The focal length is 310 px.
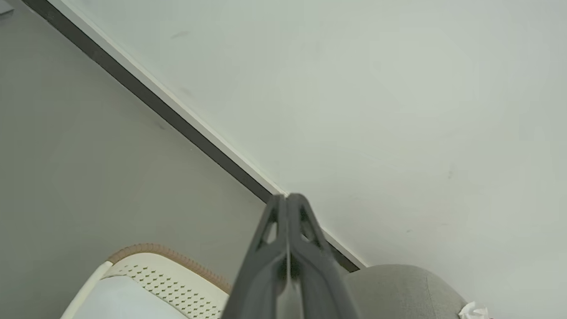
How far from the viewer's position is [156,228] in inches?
23.02

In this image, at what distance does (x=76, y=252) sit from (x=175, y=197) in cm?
22.5

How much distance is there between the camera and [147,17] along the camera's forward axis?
606 mm

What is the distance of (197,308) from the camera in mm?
477

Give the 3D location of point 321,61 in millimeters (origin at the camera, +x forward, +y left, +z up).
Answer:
(618, -75, 194)

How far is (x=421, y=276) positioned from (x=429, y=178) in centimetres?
25.1

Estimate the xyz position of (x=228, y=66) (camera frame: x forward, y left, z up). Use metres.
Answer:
(0.647, 0.115, 0.193)

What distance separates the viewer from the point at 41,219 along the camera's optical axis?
446 mm

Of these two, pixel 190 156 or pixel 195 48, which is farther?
pixel 190 156

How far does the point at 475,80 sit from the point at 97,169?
29.32 inches

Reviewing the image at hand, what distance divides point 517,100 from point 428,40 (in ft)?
0.763

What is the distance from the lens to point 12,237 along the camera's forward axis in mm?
408

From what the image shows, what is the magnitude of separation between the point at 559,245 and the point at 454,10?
2.486 feet

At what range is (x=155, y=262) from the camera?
1.362 feet

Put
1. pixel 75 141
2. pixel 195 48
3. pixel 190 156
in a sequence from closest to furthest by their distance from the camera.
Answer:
pixel 75 141, pixel 195 48, pixel 190 156

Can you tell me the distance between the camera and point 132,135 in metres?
0.652

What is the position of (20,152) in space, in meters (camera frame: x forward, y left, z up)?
(0.472, 0.423, 0.012)

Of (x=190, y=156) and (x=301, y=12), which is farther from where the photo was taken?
(x=190, y=156)

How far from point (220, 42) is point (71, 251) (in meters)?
0.459

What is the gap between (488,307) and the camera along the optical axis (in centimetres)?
104.2

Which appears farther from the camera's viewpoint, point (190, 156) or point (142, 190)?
point (190, 156)

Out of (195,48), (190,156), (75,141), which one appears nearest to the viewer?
(75,141)

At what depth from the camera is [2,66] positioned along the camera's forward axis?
51.3cm
